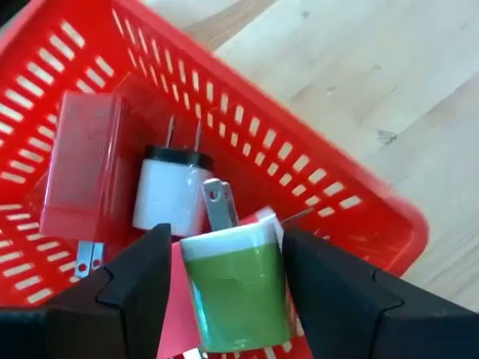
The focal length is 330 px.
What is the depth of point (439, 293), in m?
0.140
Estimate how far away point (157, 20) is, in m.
0.114
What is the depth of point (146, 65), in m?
0.149
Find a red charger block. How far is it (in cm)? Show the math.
Position in the image: (102, 143)
Edge pixels: (87, 240), (113, 94)
Size in pixels = sqrt((113 - 87)^2 + (240 - 94)^2) = 148 px
Actual size ≈ 5.5 cm
Distance = focal length * actual size / size in pixels = 330 * 5.5 / 148 = 12.3 cm
